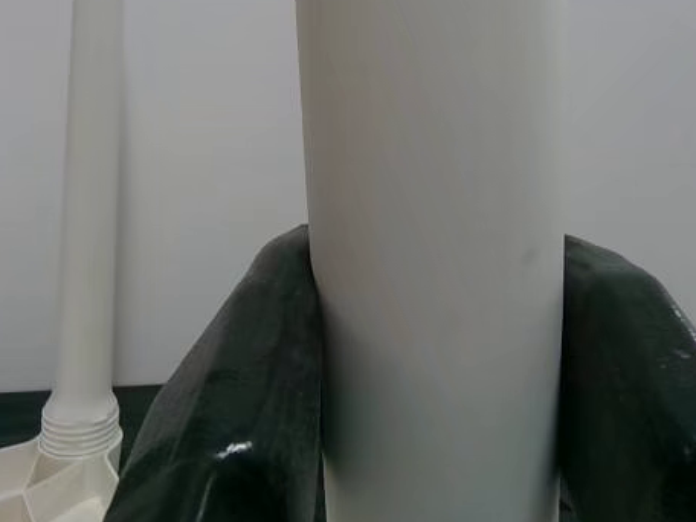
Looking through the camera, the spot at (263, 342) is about 0.065 metres away.
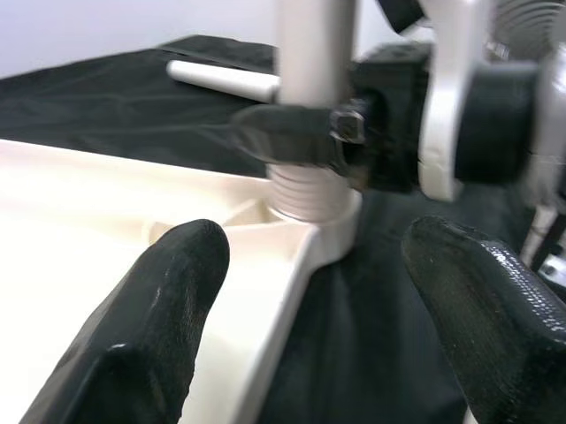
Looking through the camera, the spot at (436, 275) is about 0.085 metres away.
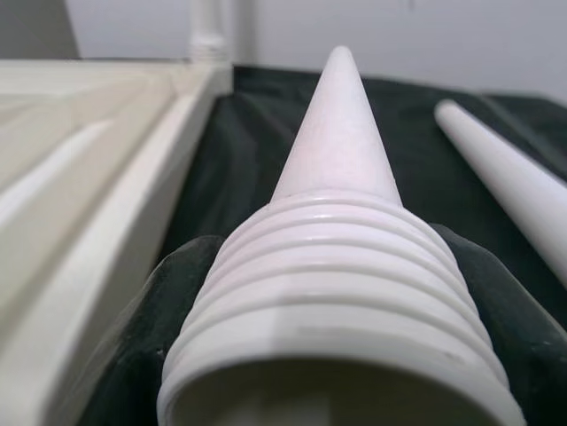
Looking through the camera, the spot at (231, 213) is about 0.199 metres away.
